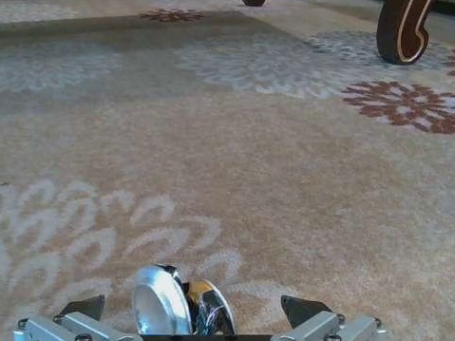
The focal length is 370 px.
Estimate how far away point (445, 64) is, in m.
0.765
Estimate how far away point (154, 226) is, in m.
0.349
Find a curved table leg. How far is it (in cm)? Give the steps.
Pixel: (403, 38)
Edges: (380, 17), (423, 26)
Size in pixels = sqrt((423 - 380)^2 + (26 - 17)^2) = 44 px
Actual size ≈ 8.3 cm
Distance from the camera = focal length * actual size / size in pixels = 370 * 8.3 / 44 = 69.8 cm
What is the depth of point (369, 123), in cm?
53.3
